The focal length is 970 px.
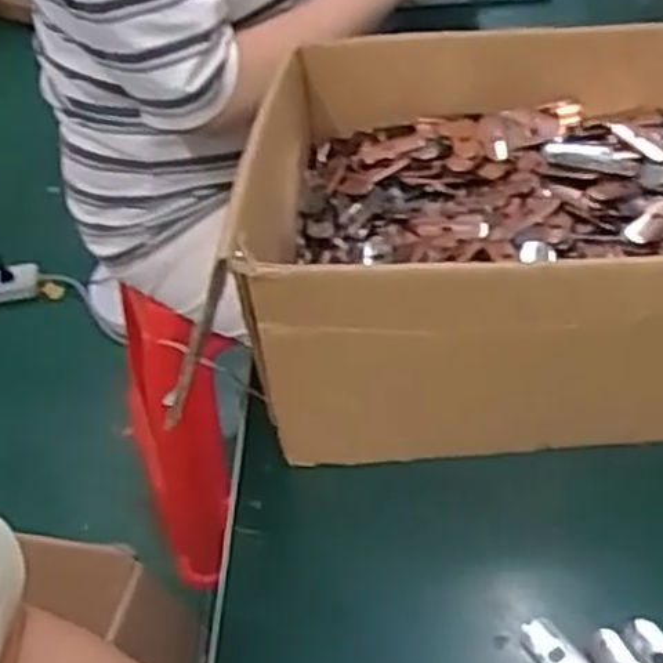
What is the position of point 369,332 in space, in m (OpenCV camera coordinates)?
(0.021, 0.000, 0.505)

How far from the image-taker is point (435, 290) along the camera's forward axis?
1.585 feet

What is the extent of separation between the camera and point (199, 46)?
31.63 inches

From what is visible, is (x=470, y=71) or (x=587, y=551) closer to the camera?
(x=587, y=551)

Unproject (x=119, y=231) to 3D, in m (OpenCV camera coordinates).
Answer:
(-0.215, -0.104, 1.034)

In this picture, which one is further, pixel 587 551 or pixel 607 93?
pixel 607 93

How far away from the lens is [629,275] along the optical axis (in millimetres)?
464

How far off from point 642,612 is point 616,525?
54mm

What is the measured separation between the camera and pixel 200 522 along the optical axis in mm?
1299

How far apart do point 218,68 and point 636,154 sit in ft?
1.172

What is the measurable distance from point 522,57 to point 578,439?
0.298m

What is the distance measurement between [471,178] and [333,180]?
99mm

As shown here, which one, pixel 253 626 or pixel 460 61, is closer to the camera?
pixel 253 626

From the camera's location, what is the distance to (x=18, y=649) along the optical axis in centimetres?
43.2

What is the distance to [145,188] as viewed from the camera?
3.304 feet

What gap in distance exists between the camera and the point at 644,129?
0.660 metres

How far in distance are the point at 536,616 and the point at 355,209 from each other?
0.308 meters

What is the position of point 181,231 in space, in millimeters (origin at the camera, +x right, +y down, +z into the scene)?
(-148, -102, 1004)

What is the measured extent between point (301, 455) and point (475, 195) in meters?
0.231

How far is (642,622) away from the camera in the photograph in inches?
18.28

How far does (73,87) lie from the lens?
98.3 cm
